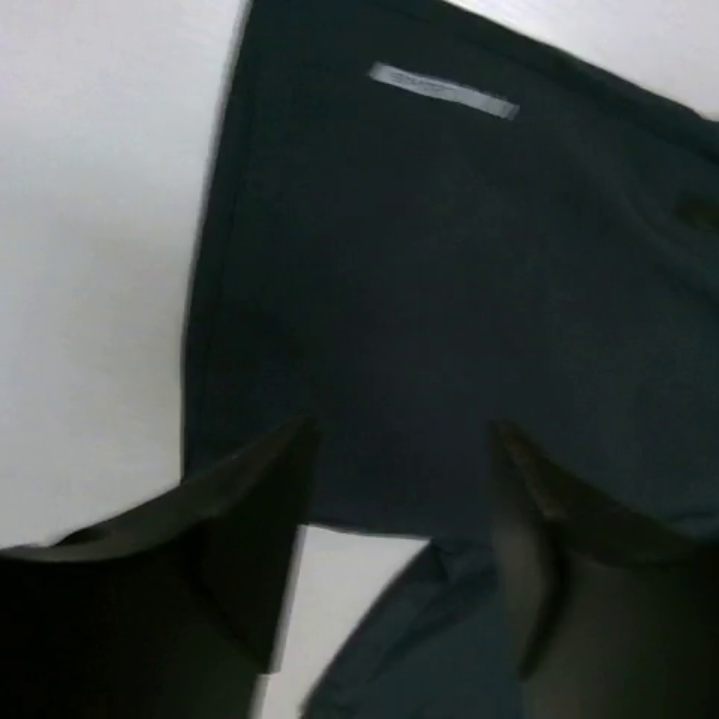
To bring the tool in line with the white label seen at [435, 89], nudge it right.
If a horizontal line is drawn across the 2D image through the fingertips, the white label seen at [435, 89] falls above it.
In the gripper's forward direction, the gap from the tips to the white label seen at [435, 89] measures 19.5 centimetres.
